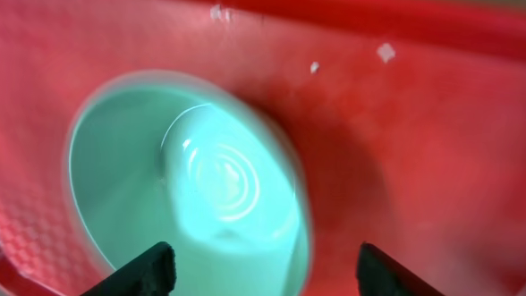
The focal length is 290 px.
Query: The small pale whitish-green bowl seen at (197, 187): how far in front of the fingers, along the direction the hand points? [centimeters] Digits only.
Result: 7.0
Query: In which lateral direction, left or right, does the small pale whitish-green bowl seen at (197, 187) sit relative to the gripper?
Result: left
